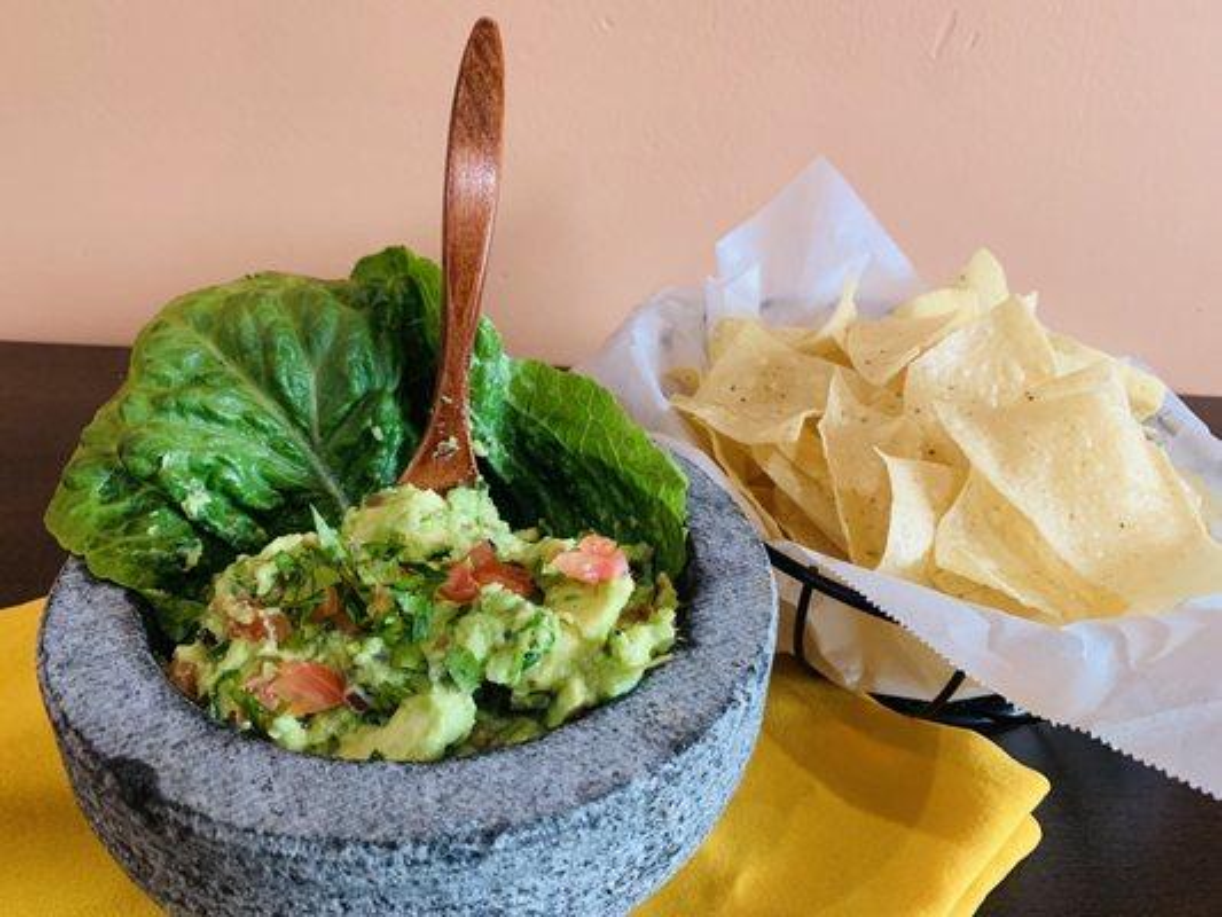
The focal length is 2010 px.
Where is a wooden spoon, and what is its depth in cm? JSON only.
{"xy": [464, 257], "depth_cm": 54.4}
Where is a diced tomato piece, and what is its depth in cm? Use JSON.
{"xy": [484, 576], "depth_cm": 49.3}
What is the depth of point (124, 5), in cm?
69.7
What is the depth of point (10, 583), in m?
0.633
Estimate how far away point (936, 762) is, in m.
0.570
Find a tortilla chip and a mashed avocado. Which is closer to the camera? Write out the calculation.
Tortilla chip: pixel (863, 466), depth ≈ 61.9 cm
Mashed avocado: pixel (423, 629), depth ≈ 47.5 cm
Comparison: 47.5 < 61.9
Closer to the camera: mashed avocado
